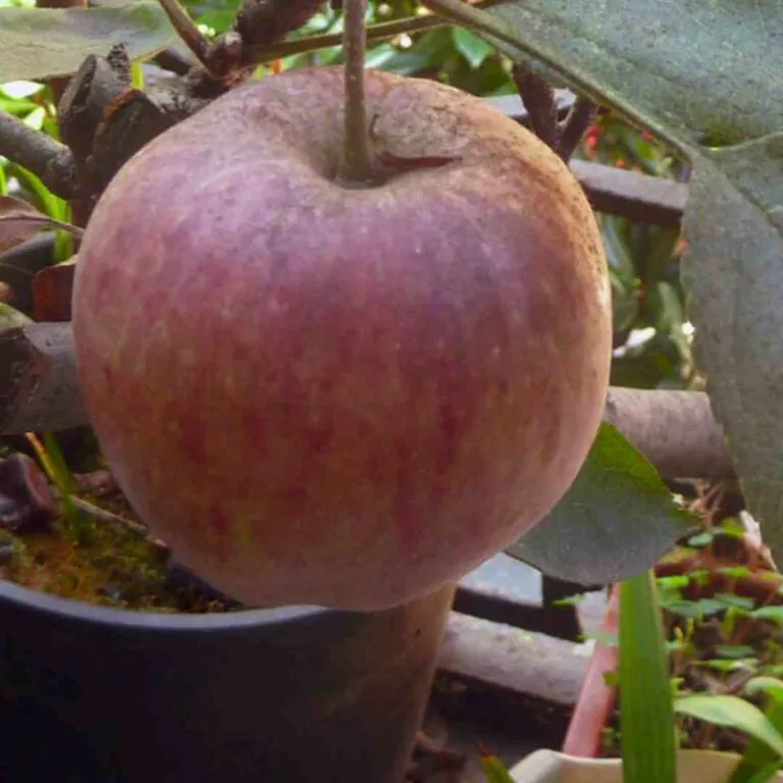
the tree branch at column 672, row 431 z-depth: 38 cm
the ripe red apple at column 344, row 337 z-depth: 21 cm
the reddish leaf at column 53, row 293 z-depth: 31 cm
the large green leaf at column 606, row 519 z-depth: 30 cm
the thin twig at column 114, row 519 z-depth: 34 cm
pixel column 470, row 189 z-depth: 22 cm
